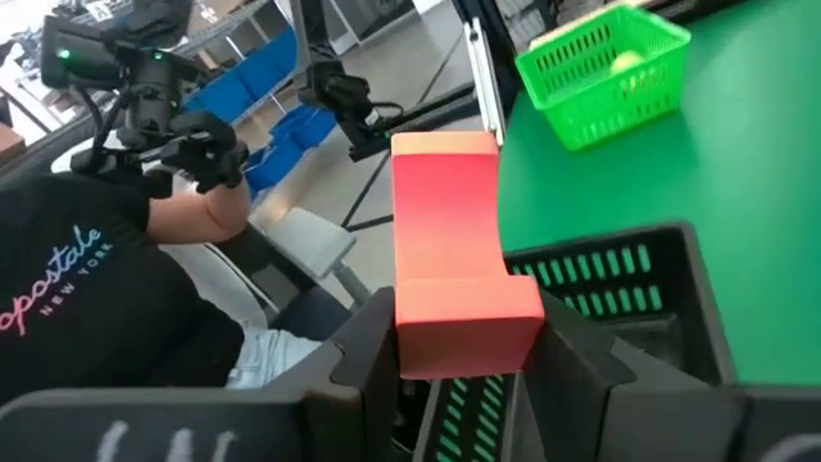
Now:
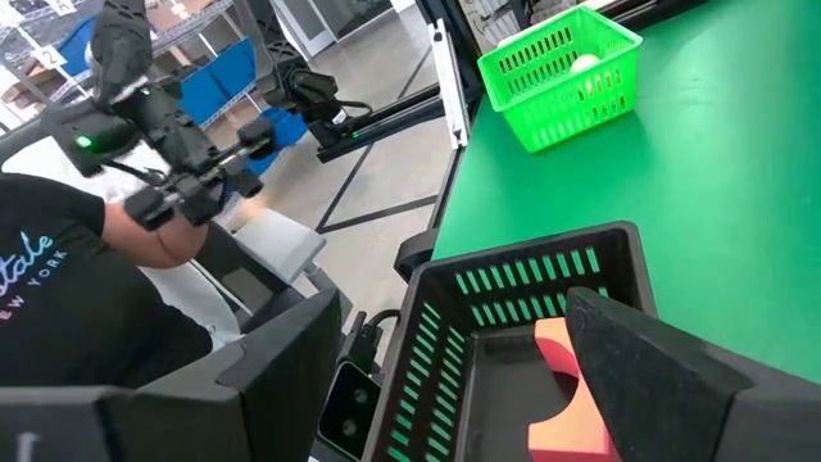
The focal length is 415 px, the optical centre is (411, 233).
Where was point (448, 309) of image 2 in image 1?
hidden
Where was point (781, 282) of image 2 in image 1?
out of view
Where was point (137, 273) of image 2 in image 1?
[176, 267]
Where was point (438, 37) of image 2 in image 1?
[473, 37]
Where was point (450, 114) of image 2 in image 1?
[486, 113]
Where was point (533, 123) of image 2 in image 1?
[574, 121]
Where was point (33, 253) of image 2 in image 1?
[84, 244]
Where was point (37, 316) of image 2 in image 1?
[86, 301]
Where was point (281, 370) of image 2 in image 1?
on the gripper
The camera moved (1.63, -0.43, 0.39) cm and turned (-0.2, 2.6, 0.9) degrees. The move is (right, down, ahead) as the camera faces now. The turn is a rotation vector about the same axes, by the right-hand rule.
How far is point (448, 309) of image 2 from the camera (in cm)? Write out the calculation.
Same point in image 1: hidden, so can't triangulate
Depth by eye ~ 23.6 cm
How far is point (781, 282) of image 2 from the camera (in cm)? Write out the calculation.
Same point in image 1: out of view, so can't triangulate
Depth by eye ~ 18.5 cm
